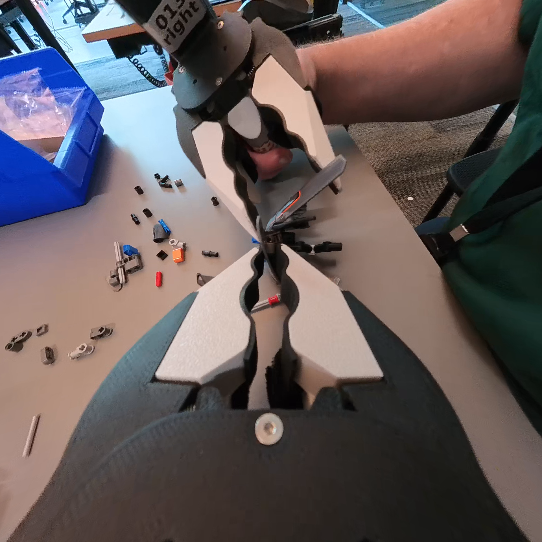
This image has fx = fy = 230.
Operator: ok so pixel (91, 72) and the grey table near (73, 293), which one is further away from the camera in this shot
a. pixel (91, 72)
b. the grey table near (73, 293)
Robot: a
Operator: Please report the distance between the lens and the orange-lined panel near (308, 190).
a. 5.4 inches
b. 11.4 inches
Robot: a
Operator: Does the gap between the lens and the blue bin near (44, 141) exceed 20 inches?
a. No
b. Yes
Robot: a
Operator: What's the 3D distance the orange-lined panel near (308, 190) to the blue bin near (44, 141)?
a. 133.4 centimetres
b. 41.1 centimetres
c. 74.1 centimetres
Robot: b
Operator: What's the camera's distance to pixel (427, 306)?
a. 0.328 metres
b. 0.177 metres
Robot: b
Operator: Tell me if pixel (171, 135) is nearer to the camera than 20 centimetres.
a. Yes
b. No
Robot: b
